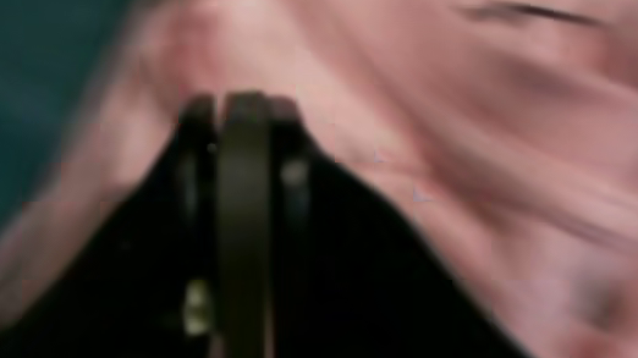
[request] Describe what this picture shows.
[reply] A dark gripper reaches up from the bottom of a very blurry close-up of pink, creased material, with a dark teal patch in the upper left corner.
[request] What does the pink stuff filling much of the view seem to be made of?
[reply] It looks like soft fabric, though the blur makes it hard to be certain.
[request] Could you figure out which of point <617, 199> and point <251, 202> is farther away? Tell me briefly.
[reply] Point <617, 199> is more distant.
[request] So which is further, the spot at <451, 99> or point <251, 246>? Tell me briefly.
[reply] That would be the spot at <451, 99>.
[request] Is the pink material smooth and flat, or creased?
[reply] It looks creased, with soft folds running across it.
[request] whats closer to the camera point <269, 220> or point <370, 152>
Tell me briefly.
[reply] Pretty sure it's point <269, 220>.
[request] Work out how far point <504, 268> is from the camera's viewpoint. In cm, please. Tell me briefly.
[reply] Roughly 18.3 centimeters.
